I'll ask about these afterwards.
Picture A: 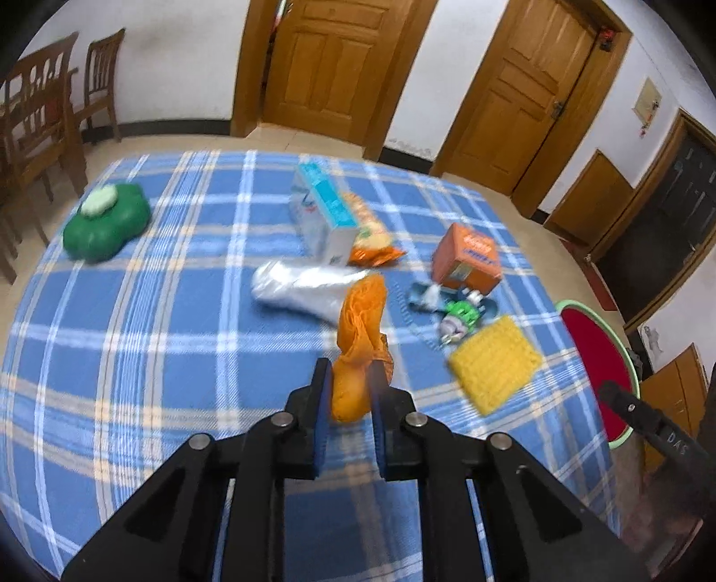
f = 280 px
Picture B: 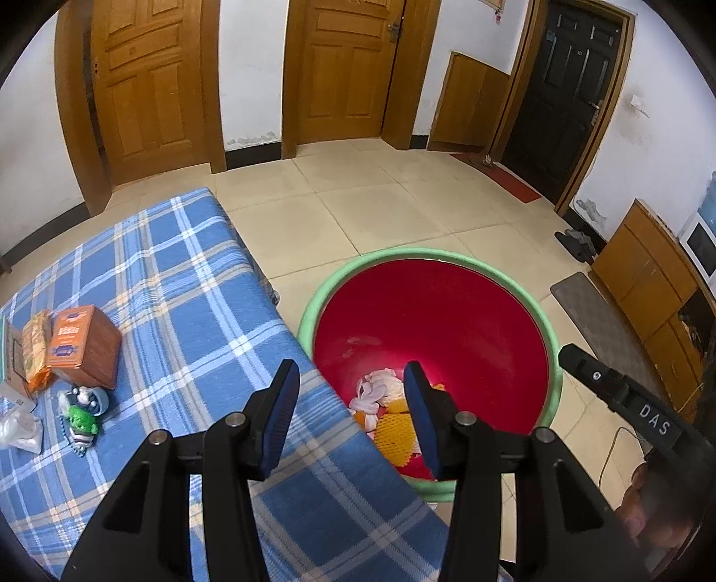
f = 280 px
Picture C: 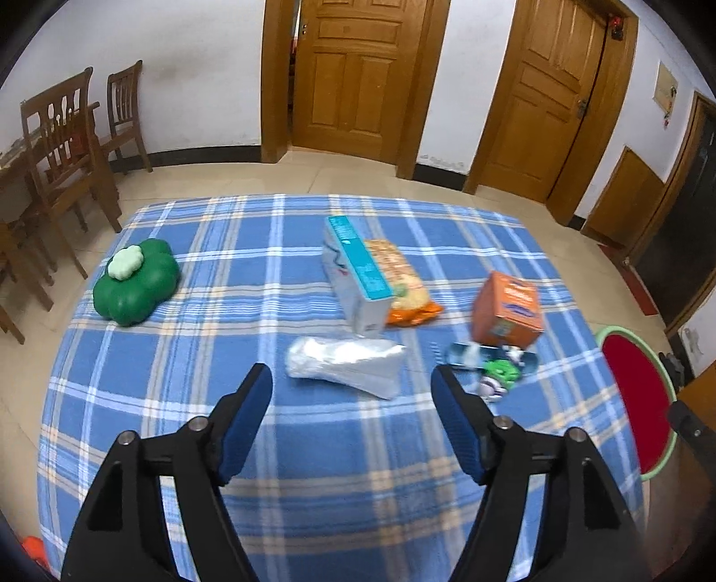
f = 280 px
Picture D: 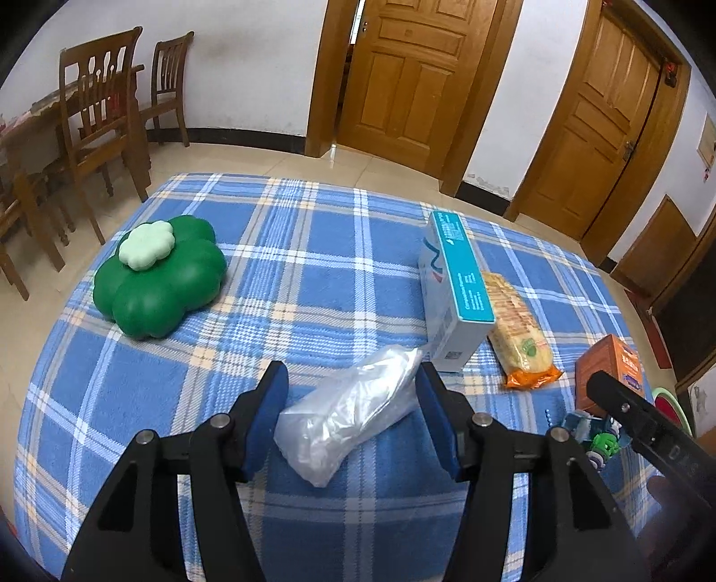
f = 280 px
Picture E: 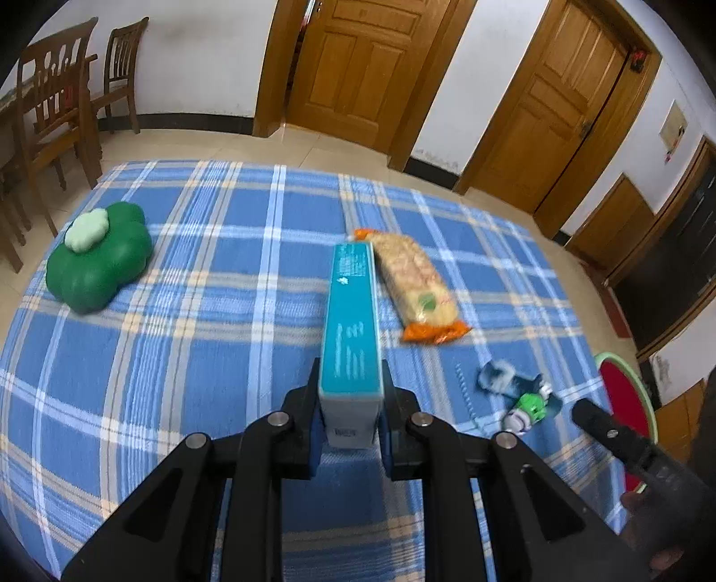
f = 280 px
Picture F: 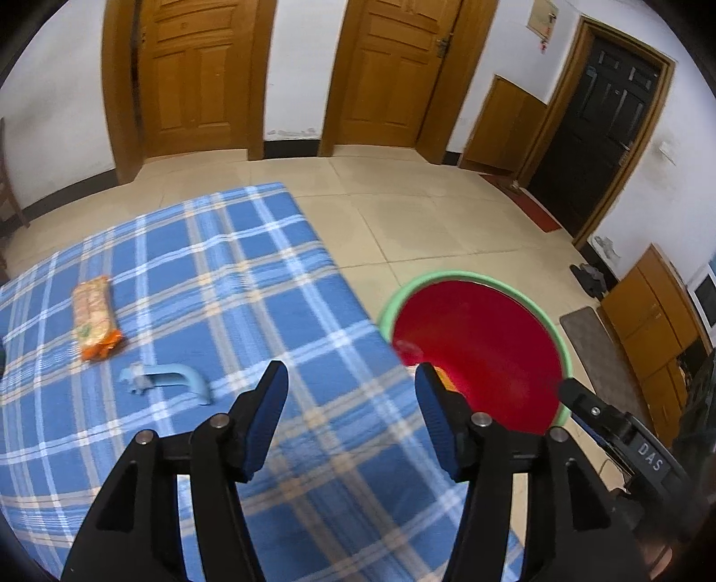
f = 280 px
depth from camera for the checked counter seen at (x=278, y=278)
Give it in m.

0.243

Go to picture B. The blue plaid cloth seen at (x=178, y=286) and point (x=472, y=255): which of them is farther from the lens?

point (x=472, y=255)

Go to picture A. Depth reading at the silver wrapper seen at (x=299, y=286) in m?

0.159

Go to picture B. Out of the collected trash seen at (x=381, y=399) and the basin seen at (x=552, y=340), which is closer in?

basin

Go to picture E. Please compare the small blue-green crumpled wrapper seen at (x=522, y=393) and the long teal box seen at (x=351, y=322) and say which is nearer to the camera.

long teal box

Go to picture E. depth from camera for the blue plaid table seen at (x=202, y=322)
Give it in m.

0.143

